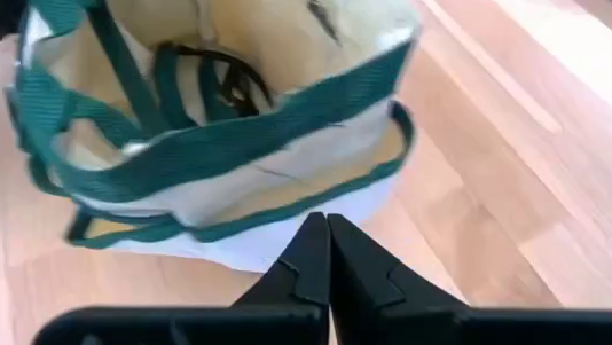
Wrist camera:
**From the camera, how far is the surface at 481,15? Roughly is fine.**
33 cm.

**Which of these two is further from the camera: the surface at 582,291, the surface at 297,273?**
The surface at 582,291.

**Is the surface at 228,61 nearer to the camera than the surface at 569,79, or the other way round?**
The surface at 228,61.

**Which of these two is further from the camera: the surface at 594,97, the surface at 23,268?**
The surface at 594,97.

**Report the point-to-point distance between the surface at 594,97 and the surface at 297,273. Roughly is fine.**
32 cm.

